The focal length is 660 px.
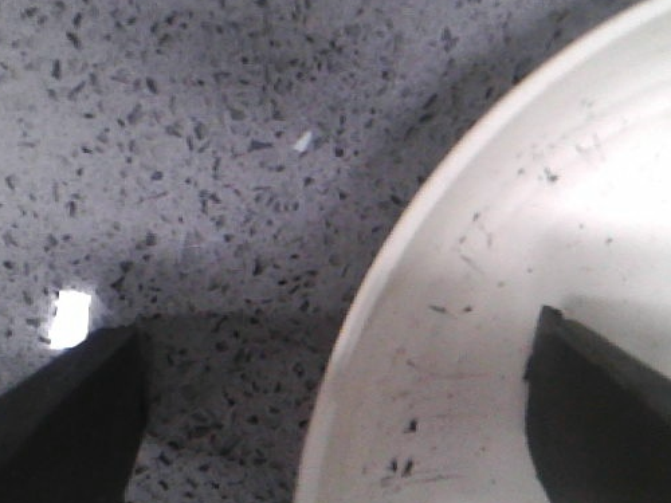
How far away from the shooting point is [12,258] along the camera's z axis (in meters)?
0.12

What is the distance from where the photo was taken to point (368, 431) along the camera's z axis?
0.417 ft

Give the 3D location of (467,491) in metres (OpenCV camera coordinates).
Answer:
(0.026, 0.046, 0.132)

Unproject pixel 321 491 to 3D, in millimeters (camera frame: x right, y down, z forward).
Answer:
(-2, 38, 109)

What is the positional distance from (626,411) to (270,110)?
0.252 ft

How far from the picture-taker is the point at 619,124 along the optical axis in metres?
0.12

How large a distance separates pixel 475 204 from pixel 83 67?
0.247 ft

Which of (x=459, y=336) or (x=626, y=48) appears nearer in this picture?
(x=626, y=48)

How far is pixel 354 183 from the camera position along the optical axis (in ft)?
0.41

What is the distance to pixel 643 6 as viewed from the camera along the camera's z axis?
0.10 meters

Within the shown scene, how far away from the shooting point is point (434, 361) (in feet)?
0.42

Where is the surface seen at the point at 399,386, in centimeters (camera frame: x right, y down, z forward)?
(1.2, 2.6, 12.7)

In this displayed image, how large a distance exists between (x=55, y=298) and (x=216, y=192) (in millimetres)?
35

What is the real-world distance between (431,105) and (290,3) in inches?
1.29

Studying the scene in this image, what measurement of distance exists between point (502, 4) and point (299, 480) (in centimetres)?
9.2

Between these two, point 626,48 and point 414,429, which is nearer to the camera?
point 626,48

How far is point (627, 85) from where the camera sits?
0.12 meters

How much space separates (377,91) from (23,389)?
78 mm

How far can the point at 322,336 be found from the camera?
127 millimetres

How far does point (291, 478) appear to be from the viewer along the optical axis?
5.08 inches
